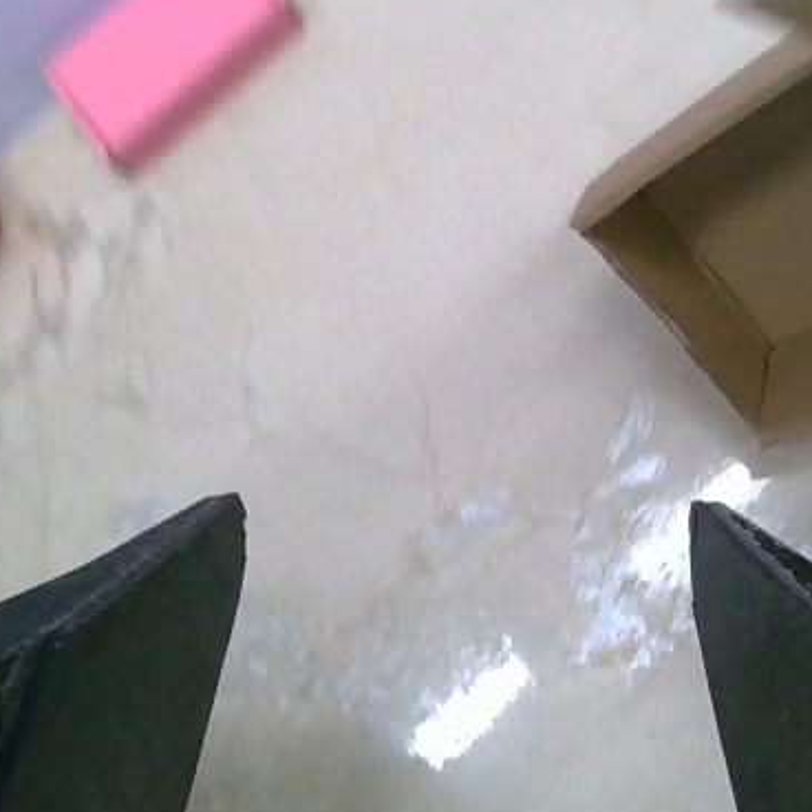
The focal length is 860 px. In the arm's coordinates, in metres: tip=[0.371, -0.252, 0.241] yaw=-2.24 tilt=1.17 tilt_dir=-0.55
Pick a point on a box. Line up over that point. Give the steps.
Box: pixel (195, 25)
Going straight down, the gripper lands at: (623, 596)
Offset right in the picture ≈ -0.214 m
Offset up in the picture ≈ 0.298 m
Picture right, in the arm's axes = (cos(yaw), sin(yaw)) = (cos(-2.24), sin(-2.24)) = (-0.620, -0.784)
Picture up, in the arm's axes = (-sin(yaw), cos(yaw)) = (0.784, -0.620)
Move = offset right × picture right + offset up × picture up = -0.214 × (-0.620, -0.784) + 0.298 × (0.784, -0.620) = (0.366, -0.017) m
Target = tip + move = (0.371, -0.252) + (0.366, -0.017) = (0.737, -0.269) m
Length of the move = √(0.366² + (-0.017)²) = 0.366 m
Lined up to begin with (within 0.02 m)? 0.366 ≥ 0.02, so no
